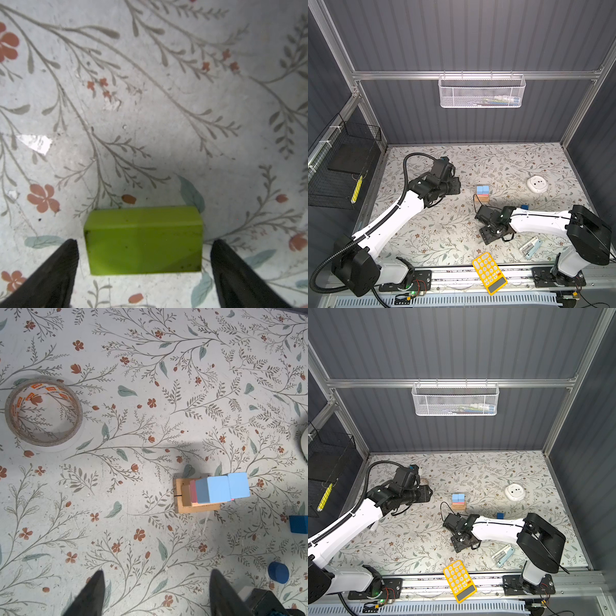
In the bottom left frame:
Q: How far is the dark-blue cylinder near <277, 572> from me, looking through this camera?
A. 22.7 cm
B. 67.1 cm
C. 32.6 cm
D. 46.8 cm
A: C.
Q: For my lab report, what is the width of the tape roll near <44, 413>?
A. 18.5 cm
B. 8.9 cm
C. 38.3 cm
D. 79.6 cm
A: B.
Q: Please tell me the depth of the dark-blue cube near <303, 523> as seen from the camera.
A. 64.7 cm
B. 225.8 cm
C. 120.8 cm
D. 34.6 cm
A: D.
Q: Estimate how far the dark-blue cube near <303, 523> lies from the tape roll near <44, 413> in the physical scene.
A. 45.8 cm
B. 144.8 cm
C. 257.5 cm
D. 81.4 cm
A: A.
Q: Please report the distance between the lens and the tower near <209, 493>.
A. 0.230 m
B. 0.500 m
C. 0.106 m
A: A.
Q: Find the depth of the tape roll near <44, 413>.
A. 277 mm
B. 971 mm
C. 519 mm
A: A.
